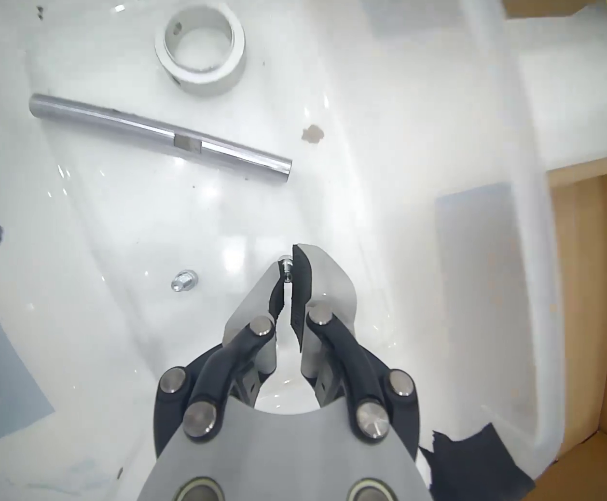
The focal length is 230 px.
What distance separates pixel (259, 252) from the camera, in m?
Around 0.163 m.
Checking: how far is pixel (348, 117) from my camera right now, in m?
Looks like 0.161 m.
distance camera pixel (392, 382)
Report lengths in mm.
Looks like 67 mm.
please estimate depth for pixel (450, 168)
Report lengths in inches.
Its depth is about 7.1 in.
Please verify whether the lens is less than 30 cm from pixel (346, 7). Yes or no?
yes
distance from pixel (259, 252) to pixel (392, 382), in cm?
They're about 11.7 cm apart.
